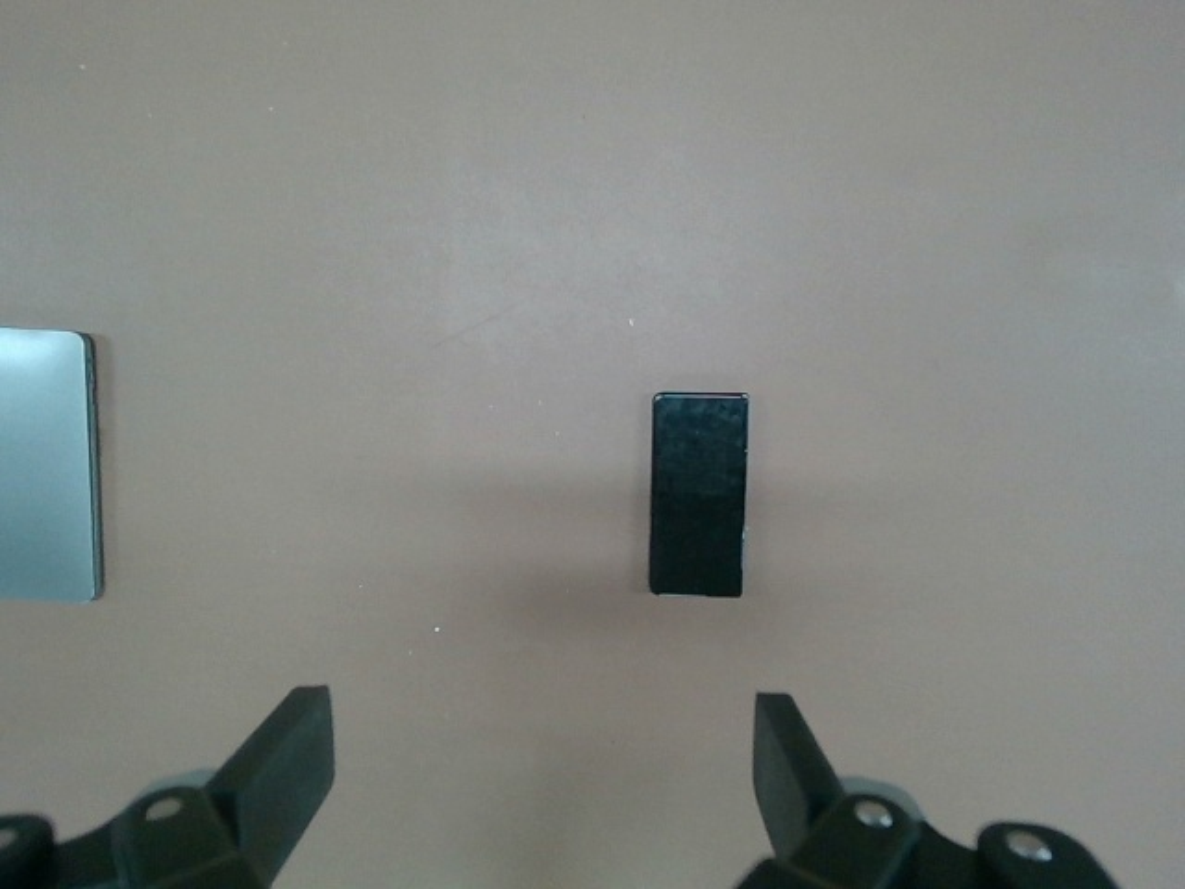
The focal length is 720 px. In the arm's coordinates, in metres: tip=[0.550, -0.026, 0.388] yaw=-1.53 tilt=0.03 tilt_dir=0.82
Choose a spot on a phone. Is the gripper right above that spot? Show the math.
Phone: pixel (700, 426)
Spot straight below the gripper: (588, 475)
Gap right in the picture ≈ 0.086 m
Gap up in the picture ≈ 0.038 m
Picture right, in the arm's axes = (cos(yaw), sin(yaw)) = (cos(-1.53), sin(-1.53)) = (0.041, -0.999)
Picture up, in the arm's axes = (-sin(yaw), cos(yaw)) = (0.999, 0.041)
Move = gap right × picture right + gap up × picture up = 0.086 × (0.041, -0.999) + 0.038 × (0.999, 0.041) = (0.041, -0.084) m
Goal = tip + move = (0.550, -0.026) + (0.041, -0.084) = (0.591, -0.110) m
Distance to move = √(0.041² + (-0.084)²) = 0.093 m
Lined up (within 0.02 m)? 0.093 ≥ 0.02, so no
